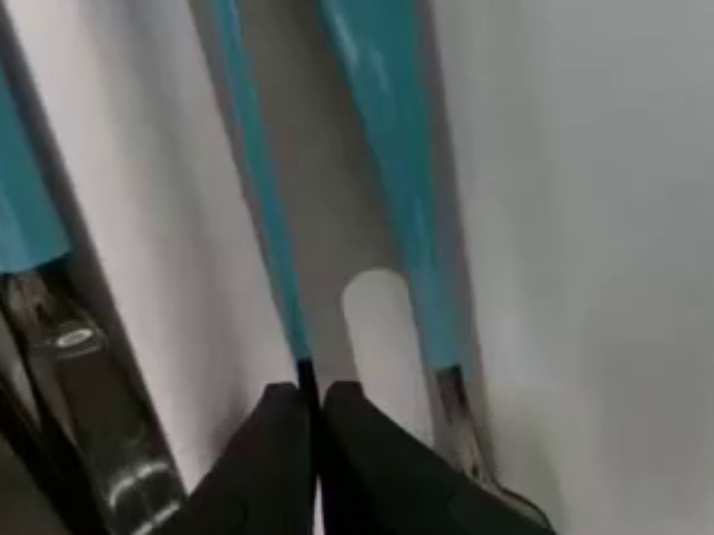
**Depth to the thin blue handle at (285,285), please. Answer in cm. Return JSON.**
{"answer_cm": 11.7}

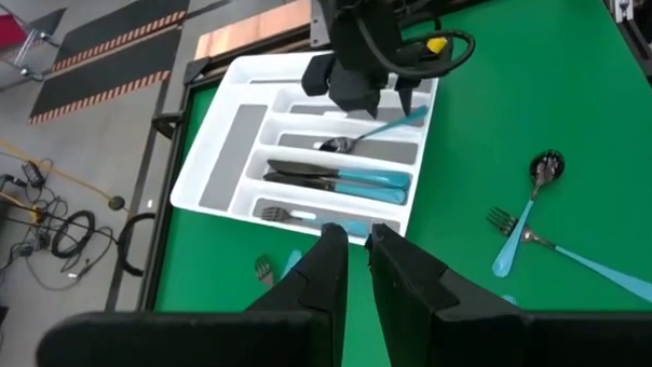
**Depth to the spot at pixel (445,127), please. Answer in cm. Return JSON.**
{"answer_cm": 49.1}

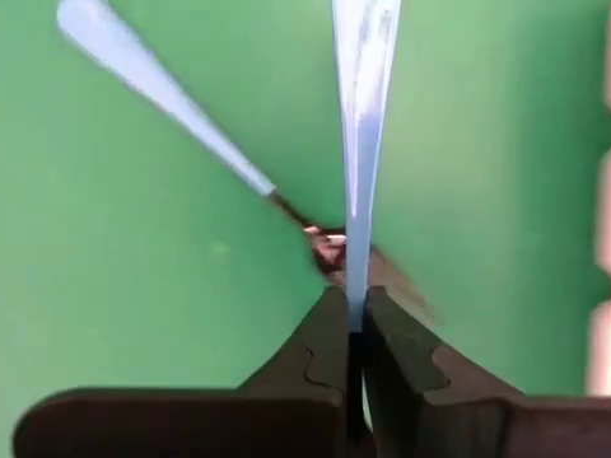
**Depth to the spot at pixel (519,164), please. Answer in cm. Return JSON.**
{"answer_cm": 14.7}

